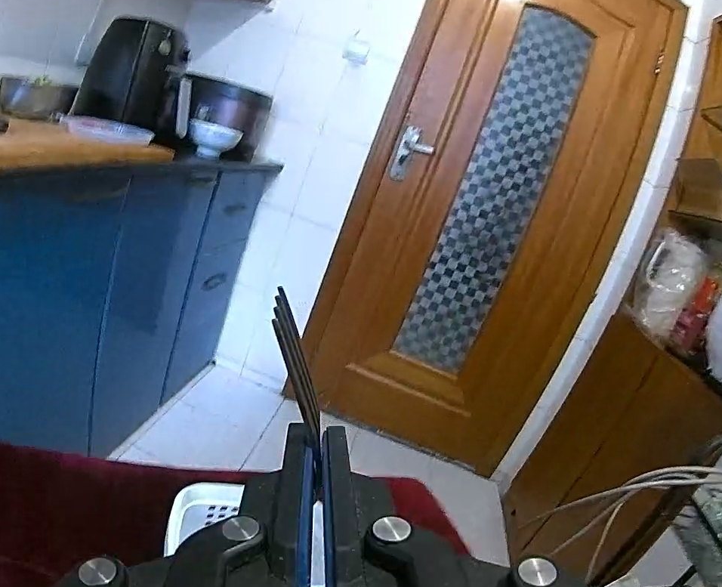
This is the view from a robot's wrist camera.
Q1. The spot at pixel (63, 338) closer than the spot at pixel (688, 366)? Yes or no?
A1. yes

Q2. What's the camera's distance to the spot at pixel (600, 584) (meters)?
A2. 0.495 metres

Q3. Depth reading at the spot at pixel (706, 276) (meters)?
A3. 0.994 metres

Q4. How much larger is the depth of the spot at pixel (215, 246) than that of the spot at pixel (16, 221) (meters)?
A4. 0.799 metres

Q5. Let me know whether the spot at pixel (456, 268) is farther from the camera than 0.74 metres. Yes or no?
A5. yes

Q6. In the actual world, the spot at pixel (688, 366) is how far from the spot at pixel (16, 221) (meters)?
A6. 1.368 metres

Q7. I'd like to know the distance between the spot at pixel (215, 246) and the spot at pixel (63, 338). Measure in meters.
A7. 0.637 metres

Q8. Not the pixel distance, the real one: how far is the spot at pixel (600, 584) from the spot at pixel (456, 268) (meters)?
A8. 1.128 metres

